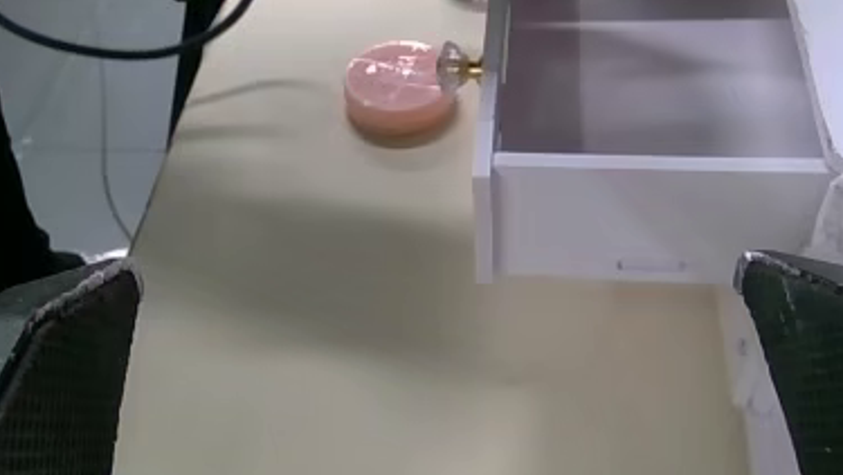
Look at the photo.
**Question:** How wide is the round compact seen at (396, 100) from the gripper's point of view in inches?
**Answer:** about 1.9 inches

